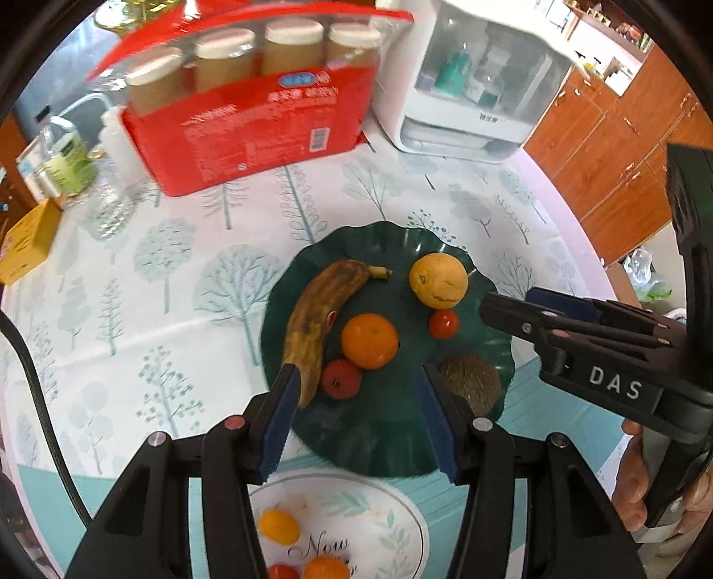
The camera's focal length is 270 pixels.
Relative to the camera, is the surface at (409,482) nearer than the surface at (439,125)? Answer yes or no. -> Yes.
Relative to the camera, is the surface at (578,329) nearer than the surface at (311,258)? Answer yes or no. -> Yes.
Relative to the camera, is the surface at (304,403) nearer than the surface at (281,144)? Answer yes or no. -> Yes.
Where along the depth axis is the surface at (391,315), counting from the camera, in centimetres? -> In this image, the depth of the surface at (391,315) is roughly 25.9 cm.
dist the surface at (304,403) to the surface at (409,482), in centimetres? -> The distance separating the surface at (304,403) and the surface at (409,482) is roughly 12.7 cm.
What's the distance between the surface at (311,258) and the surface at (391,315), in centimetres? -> The real-world distance between the surface at (311,258) and the surface at (391,315) is approximately 9.2 cm.
